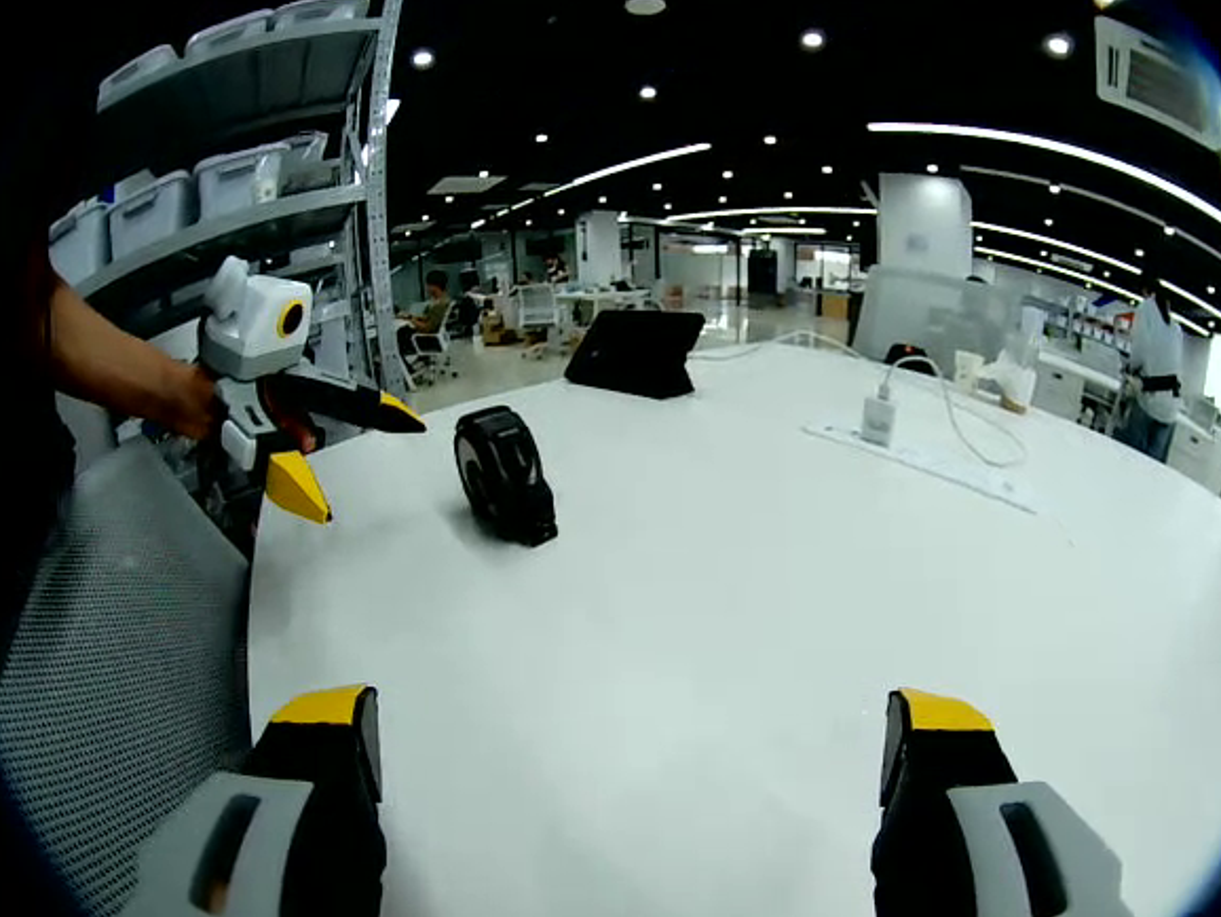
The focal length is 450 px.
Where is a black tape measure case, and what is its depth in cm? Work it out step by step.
Location: (508, 491)
Edges: (481, 410), (525, 544)
Size in the image = √((525 - 481)² + (544 - 410)²) = 141 px
Physical size ≈ 10.2 cm
Distance = focal length · physical size / size in the image = 450 · 10.2 / 141 = 32.6 cm
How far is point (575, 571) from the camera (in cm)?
28.0
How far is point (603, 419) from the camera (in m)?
0.551
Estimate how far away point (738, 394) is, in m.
0.646
